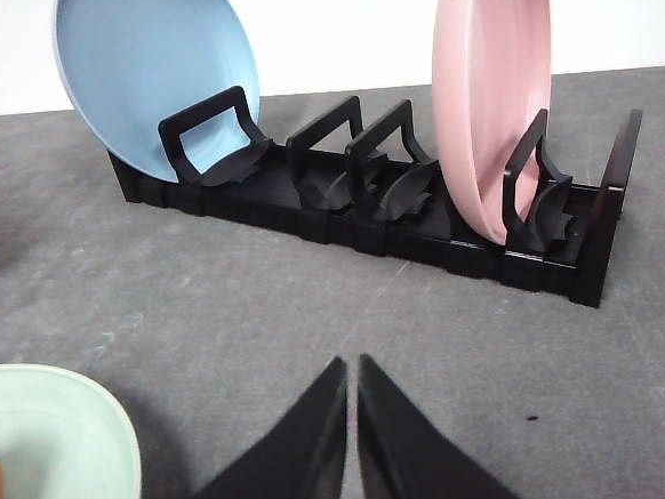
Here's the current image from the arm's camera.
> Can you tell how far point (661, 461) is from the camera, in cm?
Depth: 21.8 centimeters.
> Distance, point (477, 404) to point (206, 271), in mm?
About 212 millimeters, straight-line.
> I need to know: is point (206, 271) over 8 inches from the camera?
Yes
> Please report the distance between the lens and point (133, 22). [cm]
I'd estimate 44.3 centimeters.
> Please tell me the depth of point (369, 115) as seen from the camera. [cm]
Looks like 60.8 centimeters.
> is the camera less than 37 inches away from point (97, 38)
Yes
